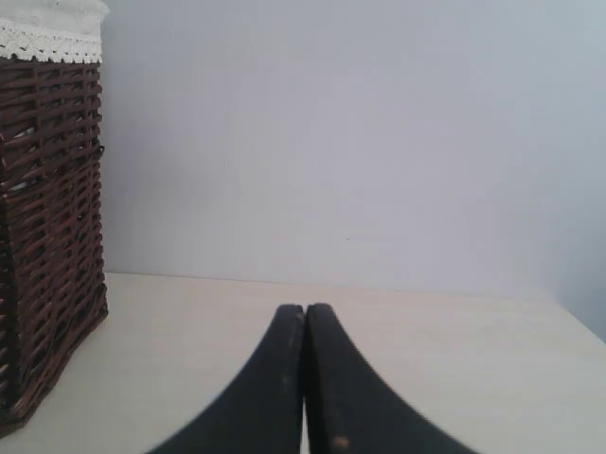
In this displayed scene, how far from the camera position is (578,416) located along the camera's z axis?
18.28 inches

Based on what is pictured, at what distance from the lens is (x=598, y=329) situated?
2.311 feet

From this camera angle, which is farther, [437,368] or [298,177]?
[298,177]

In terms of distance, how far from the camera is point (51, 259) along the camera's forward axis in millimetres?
421

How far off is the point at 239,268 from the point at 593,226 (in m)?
0.496

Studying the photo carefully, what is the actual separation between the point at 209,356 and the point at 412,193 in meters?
0.332

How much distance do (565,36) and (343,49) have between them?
0.266 metres

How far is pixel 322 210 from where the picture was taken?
643 mm

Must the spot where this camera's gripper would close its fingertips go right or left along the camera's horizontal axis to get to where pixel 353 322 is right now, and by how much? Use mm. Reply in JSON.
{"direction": "right", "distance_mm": 66}

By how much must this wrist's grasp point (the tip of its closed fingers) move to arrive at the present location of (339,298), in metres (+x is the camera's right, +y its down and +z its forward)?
(0.052, 0.094, 0.540)

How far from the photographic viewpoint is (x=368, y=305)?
646mm

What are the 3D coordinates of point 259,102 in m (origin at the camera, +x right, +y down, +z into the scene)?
(-0.053, -0.135, 0.594)

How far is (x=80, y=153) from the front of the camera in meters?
0.470

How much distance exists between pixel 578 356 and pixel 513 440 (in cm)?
20.6

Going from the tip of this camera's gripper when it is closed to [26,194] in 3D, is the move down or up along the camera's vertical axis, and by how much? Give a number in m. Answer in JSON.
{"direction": "up", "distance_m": 0.045}

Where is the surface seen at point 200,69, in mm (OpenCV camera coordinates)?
(-125, -173, 581)

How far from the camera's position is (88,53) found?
47.2cm

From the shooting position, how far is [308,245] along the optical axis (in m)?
0.661

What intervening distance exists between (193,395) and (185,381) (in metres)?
0.024

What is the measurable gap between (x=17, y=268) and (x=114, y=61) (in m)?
0.311

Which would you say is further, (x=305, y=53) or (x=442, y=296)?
(x=442, y=296)

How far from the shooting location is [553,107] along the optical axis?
1.943 feet

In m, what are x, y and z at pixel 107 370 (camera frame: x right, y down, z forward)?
(-0.197, 0.164, 0.477)

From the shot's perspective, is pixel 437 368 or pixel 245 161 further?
pixel 245 161

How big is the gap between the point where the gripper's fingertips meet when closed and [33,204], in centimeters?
33.8
